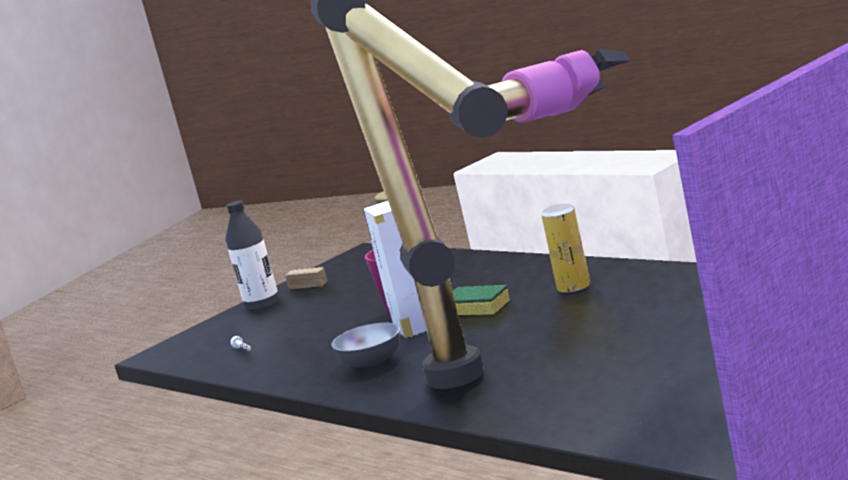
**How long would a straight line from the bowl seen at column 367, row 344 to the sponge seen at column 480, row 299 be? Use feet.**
0.6

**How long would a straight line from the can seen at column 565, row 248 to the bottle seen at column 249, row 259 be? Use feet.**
2.0

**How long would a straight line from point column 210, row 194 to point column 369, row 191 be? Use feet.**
3.2

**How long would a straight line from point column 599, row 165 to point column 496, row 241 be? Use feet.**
1.4

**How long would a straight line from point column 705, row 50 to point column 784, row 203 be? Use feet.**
14.5

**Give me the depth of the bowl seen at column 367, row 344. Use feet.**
6.9

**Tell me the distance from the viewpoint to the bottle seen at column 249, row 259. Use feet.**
8.0

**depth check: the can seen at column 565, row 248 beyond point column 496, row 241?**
nope

